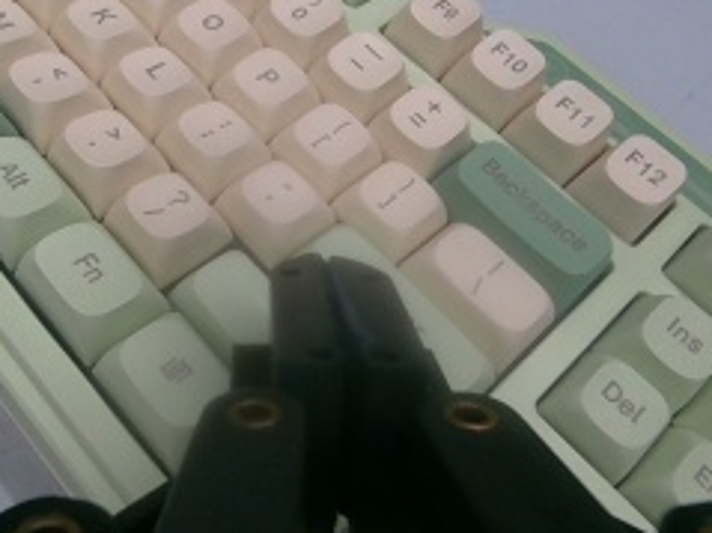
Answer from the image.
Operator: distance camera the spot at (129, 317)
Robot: That's 0.102 meters.
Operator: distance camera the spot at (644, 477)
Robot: That's 0.117 meters.
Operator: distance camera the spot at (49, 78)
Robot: That's 0.122 meters.
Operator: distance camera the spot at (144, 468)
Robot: That's 0.096 meters.
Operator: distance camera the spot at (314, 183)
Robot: That's 0.130 meters.
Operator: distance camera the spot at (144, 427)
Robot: That's 0.098 meters.
